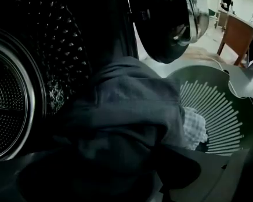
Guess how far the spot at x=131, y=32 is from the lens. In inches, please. ~6.0 in
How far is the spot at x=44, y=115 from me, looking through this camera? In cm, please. ~30.7 cm
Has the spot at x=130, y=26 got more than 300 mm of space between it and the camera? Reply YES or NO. NO
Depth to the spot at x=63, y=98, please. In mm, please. ~319 mm
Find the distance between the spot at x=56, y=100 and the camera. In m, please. ~0.324 m
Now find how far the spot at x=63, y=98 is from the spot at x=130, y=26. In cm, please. ~35.7 cm
